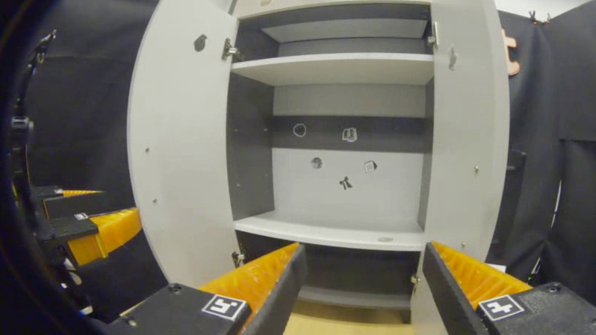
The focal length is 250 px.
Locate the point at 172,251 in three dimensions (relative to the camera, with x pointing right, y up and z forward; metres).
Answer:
(-0.276, -0.194, 0.427)

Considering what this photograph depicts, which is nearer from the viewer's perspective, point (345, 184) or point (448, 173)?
point (448, 173)

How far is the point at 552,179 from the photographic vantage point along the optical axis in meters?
0.639

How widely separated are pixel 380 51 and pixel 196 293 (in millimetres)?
786

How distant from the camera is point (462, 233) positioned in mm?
221

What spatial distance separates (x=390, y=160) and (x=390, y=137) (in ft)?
0.295

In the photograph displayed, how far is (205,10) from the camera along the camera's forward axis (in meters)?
0.404

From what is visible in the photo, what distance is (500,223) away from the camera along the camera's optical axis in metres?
0.787

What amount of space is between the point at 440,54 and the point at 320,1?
31.0 cm

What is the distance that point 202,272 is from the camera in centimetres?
50.6

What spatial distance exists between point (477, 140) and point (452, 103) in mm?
122

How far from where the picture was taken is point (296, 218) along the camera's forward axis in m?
0.798

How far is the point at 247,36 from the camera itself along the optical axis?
57.7cm

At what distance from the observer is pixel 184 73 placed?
422 millimetres

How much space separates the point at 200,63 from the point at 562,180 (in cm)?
147.8

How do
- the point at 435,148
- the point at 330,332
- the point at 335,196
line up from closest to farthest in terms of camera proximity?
the point at 435,148 → the point at 330,332 → the point at 335,196

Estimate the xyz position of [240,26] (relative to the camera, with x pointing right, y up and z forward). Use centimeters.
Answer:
(-18.4, 41.8, 53.6)

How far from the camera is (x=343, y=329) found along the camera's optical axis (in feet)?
2.021

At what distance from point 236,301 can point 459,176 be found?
11.26 inches

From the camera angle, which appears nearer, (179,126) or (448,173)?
(448,173)

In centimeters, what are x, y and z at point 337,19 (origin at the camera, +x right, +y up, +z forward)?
(7.8, 44.1, 51.8)

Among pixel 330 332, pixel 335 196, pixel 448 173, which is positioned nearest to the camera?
pixel 448 173

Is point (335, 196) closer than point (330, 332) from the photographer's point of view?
No
